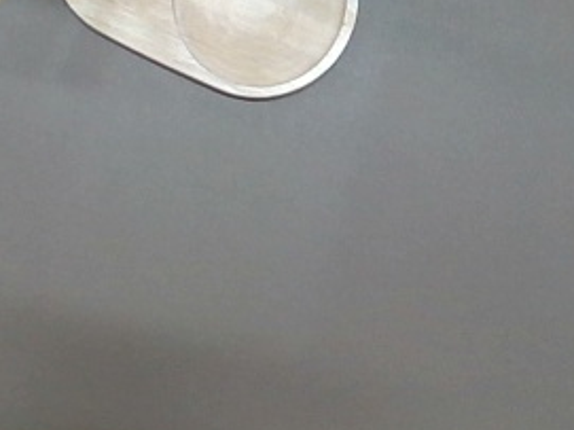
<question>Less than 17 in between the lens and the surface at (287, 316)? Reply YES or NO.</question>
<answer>NO.</answer>
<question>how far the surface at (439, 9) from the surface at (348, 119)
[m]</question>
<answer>I'd say 0.099 m.</answer>
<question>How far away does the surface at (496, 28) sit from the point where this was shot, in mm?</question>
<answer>Estimated at 594 mm.</answer>
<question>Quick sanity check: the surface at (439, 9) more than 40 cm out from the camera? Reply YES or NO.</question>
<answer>YES.</answer>
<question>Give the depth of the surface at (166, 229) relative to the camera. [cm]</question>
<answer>Around 58.0 cm.</answer>
